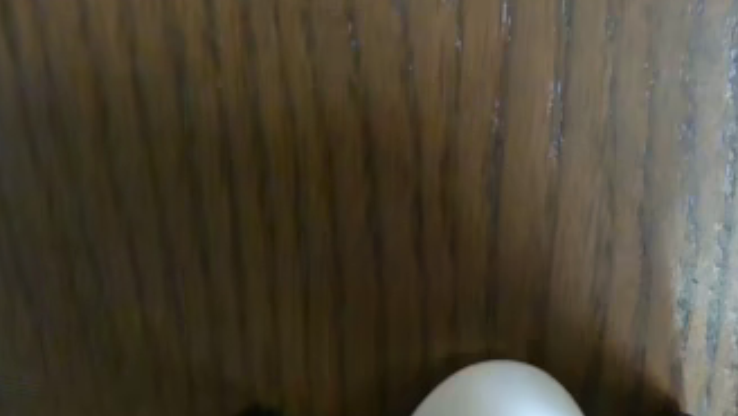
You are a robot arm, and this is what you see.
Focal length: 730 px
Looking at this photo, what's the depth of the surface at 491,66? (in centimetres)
Roughly 7.7 cm from the viewpoint.
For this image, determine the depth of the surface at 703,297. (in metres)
0.082 m, roughly.
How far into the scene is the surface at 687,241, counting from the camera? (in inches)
The surface at 687,241 sits about 3.2 in away.
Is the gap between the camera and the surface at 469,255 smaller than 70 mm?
no
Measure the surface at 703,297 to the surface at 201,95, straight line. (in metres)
Looks like 0.063 m.
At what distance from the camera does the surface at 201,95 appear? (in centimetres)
8.5 cm, roughly.
